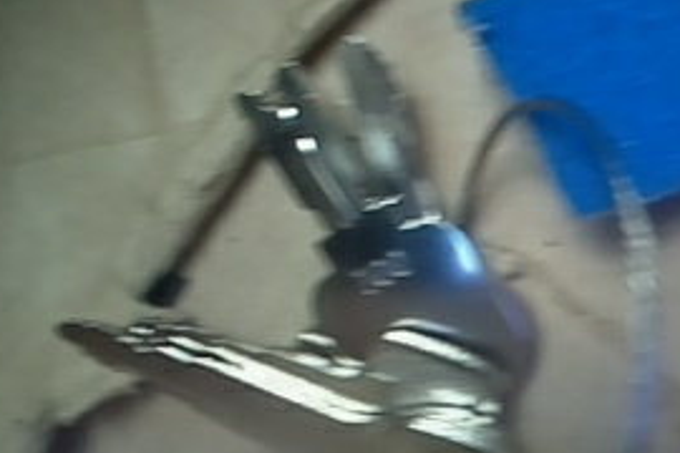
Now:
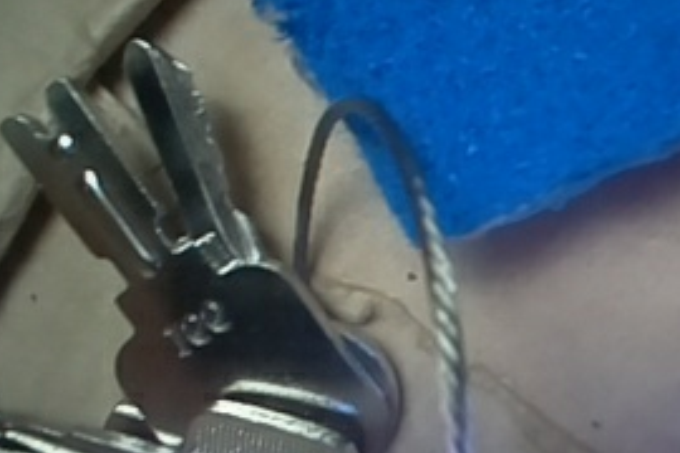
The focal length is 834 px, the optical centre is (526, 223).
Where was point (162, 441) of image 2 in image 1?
[340, 363]
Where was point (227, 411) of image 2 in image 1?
[400, 340]
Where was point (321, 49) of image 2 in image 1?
[509, 55]
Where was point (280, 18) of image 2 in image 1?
[479, 29]
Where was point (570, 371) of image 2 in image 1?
[678, 329]
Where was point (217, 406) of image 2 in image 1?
[392, 336]
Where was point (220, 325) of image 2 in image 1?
[399, 271]
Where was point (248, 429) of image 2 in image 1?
[415, 356]
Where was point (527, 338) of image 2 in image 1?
[644, 300]
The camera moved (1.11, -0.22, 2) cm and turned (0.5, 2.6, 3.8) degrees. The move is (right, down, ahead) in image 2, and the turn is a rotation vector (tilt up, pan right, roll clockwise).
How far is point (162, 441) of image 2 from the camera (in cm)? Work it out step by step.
Same point in image 1: (340, 363)
Lens distortion: too large to triangulate
Depth by eye ≈ 8.9 cm
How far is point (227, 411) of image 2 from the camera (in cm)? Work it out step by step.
Same point in image 1: (400, 340)
Lens distortion: small
Corrected for the turn = (400, 340) rotated by (-0.5, -2.6, -3.8) degrees = (369, 358)
Parallax in x = 369 - 227 = 142 px
Pixels from centre = 369 - 526 = -157 px
Depth = (focal length * move right - pixels from centre * move ahead) / parallax = (834 * 1.11 - (-157) * 2) / 142 = (925.74 - (-314)) / 142 = 1239.74 / 142 = 8.7 cm
